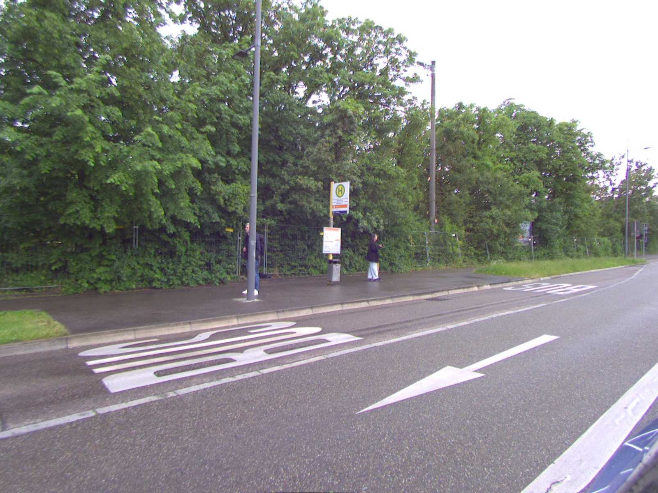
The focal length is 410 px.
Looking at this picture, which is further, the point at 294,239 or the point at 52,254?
the point at 294,239

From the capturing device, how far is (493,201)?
92.1ft

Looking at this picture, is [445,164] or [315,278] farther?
[445,164]

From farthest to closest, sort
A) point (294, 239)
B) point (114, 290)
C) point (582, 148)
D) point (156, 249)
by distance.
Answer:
point (582, 148) > point (294, 239) > point (156, 249) > point (114, 290)

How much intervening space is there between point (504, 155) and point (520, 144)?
1440mm

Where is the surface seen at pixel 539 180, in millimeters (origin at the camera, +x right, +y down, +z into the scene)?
(17550, -5342, 35008)

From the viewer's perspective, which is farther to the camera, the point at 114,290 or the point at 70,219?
the point at 114,290

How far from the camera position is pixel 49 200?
10.2m

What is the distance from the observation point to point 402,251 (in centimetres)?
2028

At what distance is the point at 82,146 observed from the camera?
875 centimetres

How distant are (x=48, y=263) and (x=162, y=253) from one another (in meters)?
3.05

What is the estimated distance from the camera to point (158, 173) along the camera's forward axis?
1013 cm

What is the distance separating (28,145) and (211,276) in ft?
20.1

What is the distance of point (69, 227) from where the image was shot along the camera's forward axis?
10.6m

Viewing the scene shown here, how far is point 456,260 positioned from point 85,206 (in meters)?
19.6

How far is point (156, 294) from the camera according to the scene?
1042 centimetres

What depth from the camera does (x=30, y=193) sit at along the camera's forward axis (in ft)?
36.6

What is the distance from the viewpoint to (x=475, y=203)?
26184mm

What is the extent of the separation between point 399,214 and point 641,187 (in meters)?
51.9

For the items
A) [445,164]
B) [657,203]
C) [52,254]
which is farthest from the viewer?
[657,203]

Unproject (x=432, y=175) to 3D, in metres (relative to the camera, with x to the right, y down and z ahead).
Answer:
(6.21, -4.13, 24.89)

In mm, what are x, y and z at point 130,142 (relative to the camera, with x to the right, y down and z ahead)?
(-5169, -2609, 10385)

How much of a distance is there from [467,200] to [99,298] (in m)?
21.4
